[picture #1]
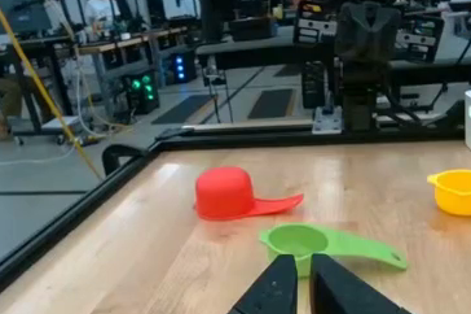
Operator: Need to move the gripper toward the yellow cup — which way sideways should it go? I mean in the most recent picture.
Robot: Right
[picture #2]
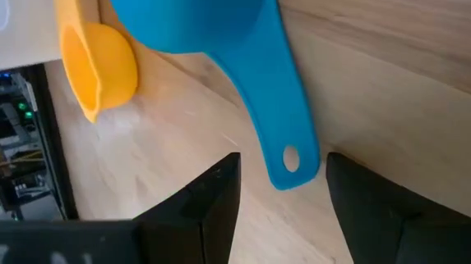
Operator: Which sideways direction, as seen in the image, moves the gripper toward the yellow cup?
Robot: Left
